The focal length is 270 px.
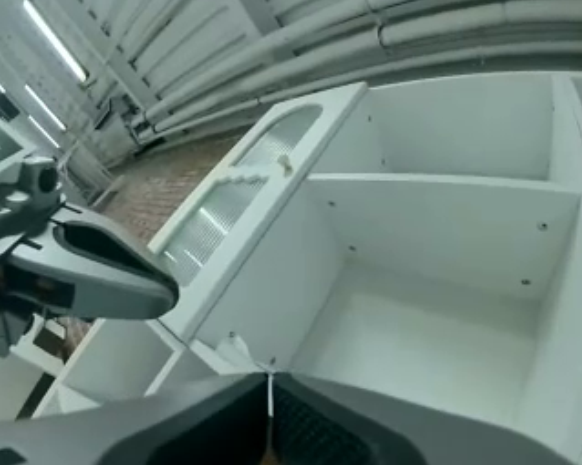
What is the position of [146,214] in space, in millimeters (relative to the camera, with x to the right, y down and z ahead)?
(-940, -124, 1670)

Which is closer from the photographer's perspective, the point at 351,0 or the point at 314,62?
the point at 351,0

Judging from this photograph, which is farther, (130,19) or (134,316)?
(130,19)

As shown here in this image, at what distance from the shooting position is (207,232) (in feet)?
1.580

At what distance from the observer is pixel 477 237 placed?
14.04 inches

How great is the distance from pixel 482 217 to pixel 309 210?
0.264 meters

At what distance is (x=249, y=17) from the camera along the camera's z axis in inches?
52.99

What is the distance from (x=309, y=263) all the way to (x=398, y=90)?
425 mm

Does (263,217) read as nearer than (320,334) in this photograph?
Yes

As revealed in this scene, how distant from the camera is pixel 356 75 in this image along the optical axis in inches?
46.83

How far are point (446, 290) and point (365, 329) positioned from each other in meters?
0.160

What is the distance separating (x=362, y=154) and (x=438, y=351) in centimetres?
41.7

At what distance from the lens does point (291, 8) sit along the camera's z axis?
1.387 m

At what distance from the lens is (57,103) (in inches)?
150.38

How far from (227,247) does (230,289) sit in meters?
0.065

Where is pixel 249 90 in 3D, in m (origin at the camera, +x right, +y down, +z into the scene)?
(-0.249, -0.875, 1.582)

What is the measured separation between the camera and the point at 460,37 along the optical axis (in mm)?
843

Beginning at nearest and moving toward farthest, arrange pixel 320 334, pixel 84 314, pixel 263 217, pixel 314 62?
pixel 84 314, pixel 263 217, pixel 320 334, pixel 314 62

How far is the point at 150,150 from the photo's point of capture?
3198 mm

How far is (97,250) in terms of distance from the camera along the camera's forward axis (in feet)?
0.571

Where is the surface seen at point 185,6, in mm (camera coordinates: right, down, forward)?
(-759, -1696, 1648)

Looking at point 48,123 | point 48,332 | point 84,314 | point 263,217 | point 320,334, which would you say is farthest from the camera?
point 48,123

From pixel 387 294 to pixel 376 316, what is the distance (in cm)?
4.8
